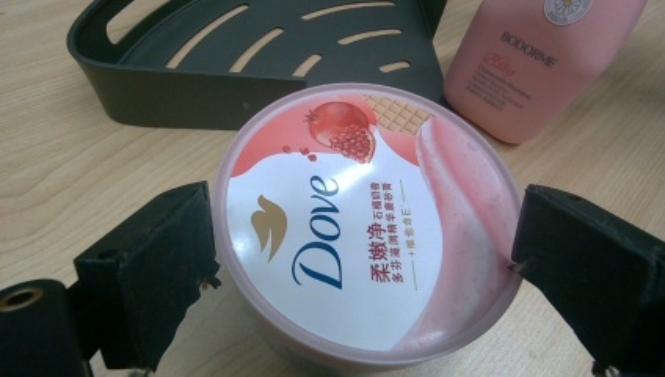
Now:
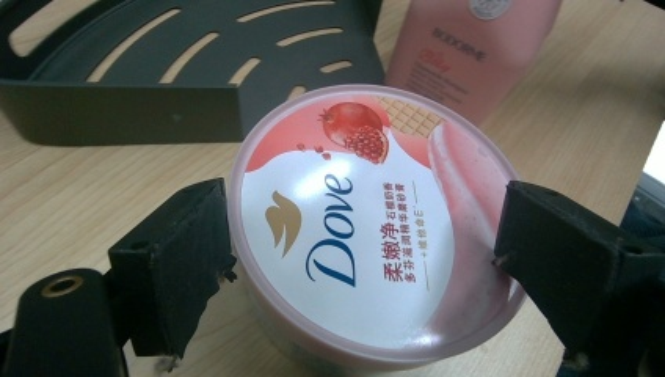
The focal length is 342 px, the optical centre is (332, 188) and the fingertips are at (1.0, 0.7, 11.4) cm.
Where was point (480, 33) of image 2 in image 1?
[552, 38]
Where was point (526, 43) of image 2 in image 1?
[601, 49]
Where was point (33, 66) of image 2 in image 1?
[122, 52]
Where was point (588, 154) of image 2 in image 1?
[655, 171]
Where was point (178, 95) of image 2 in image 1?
[245, 84]
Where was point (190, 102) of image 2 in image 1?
[257, 92]
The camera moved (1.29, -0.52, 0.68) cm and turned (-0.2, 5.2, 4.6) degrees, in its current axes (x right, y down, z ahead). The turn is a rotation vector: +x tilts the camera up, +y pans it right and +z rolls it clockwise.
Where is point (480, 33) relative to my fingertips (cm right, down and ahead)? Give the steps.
Match in image 1: (552, 38)
Lens distortion: small
With the camera's turn undone = (552, 38) rotated by (0.2, -5.2, -4.6) degrees = (499, 29)
Shift in x = 499 - 480 = 19 px
Pixels from centre = 499 - 332 = 167 px
Depth = (focal length × move right - pixels from centre × move ahead) / shift = (342 × 1.29 - 167 × 0.68) / 19 = (441.18 - 113.56) / 19 = 327.62 / 19 = 17.2 cm
Right of the camera = (x - centre x) × depth / focal length = (480 - 332) × 17.2 / 342 = 7.4 cm
Down from the camera = (y - centre y) × depth / focal length = (33 - 188) × 17.2 / 342 = -7.8 cm
From the fingertips = (right, down, depth) - fingertips = (7.4, -7.8, 17.2) - (1.0, 0.7, 11.4) = (6.4, -8.5, 5.8) cm
Would the fingertips close on that exact spot? no
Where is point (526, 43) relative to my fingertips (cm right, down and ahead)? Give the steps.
Match in image 1: (601, 49)
Lens distortion: small, but the shift is too small to rely on once the turn is undone
Estimated depth ≈ 15.9 cm
Right of the camera ≈ 9.1 cm
Down from the camera ≈ -6.9 cm
From the fingertips = (right, down, depth) - fingertips = (9.1, -6.9, 15.9) - (1.0, 0.7, 11.4) = (8.1, -7.6, 4.5) cm
Would the fingertips close on that exact spot? no
